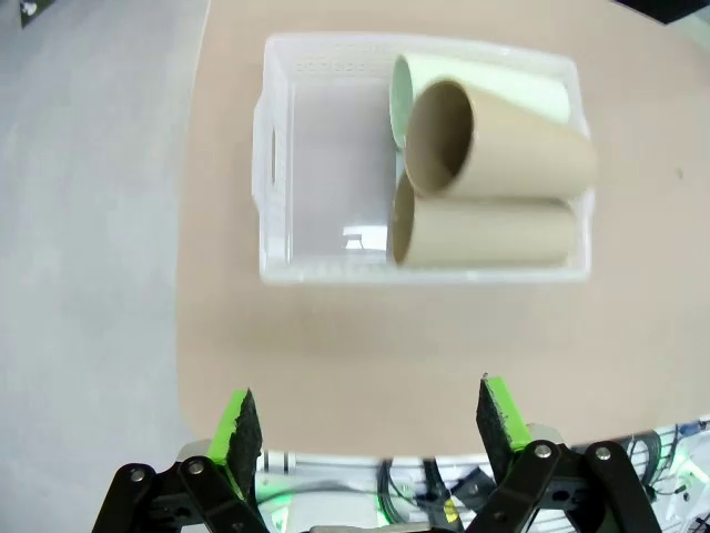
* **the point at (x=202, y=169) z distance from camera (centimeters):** 37.3
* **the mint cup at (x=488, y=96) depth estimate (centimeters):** 23.2
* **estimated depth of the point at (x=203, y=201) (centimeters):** 37.6
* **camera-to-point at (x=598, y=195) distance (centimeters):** 38.6
